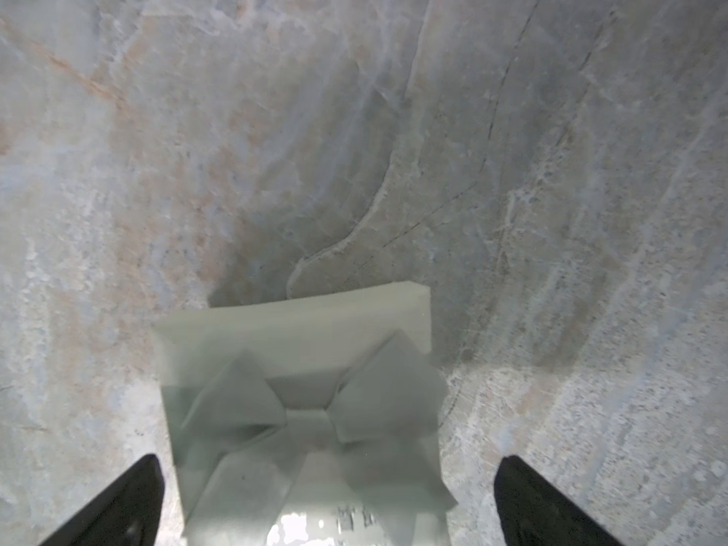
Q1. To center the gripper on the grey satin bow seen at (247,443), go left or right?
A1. left

